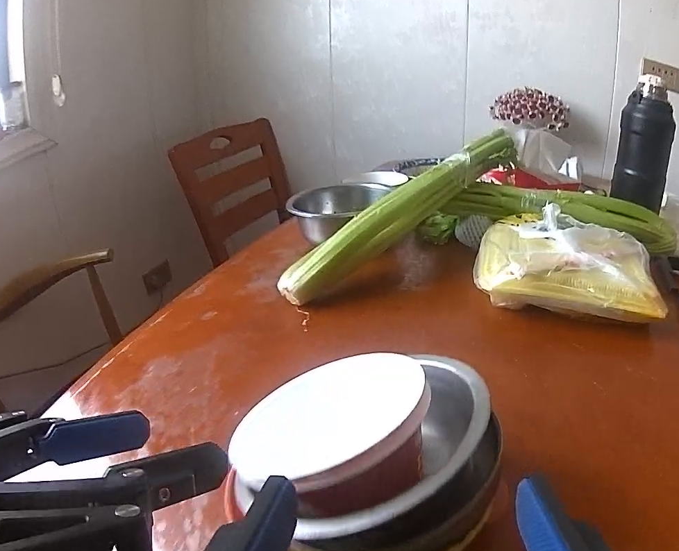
<question>Camera-to-pixel (421, 267) range, in cm? Tell me briefly.</question>
<answer>In camera coordinates, pixel (421, 267) has a depth of 53.8 centimeters.</answer>
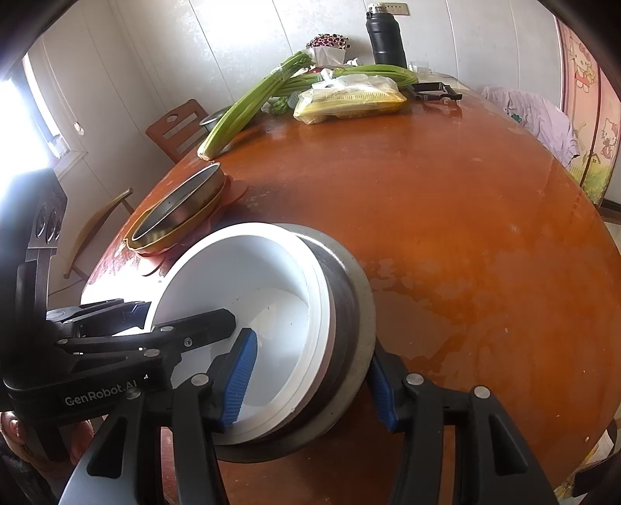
<question>Camera-to-pixel (157, 324) range, in cm? Tell me briefly.</question>
<answer>In camera coordinates, pixel (157, 324) has a depth of 11.4 centimeters.</answer>
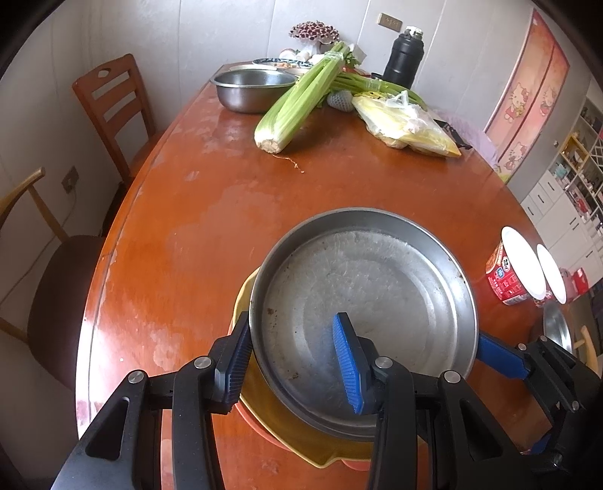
<question>Camera-to-pixel (176, 204) range, in cm? Tell me briefly.</question>
<answer>In camera coordinates, pixel (176, 204) has a depth of 21.9 centimeters.</answer>
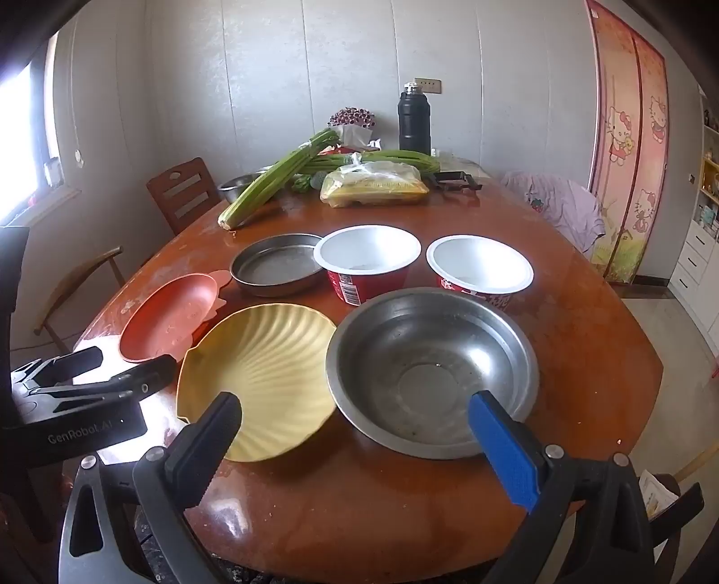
<question>Camera-to-pixel (367, 139) range, in cm? Tell me briefly.</question>
<answer>In camera coordinates, pixel (367, 139) has a depth of 74.6 centimeters.</answer>
